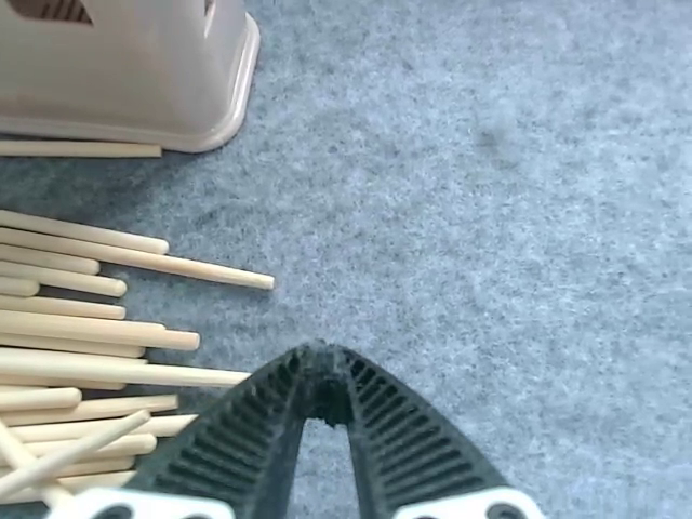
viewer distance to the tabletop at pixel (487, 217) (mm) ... 181
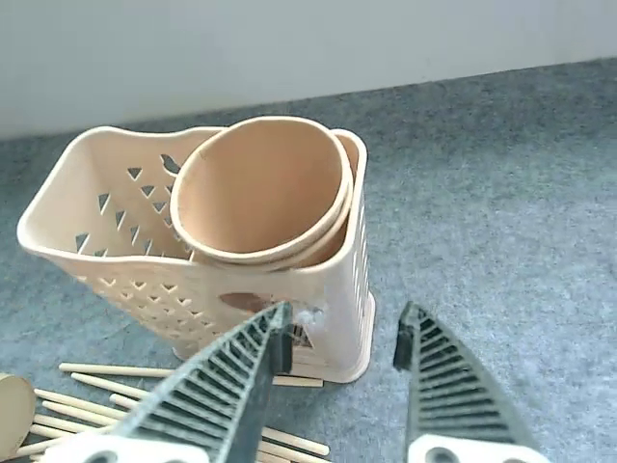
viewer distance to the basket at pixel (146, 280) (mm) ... 197
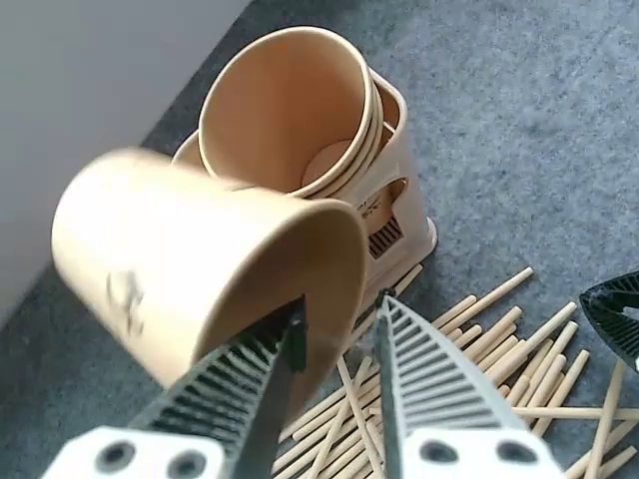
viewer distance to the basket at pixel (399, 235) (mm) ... 268
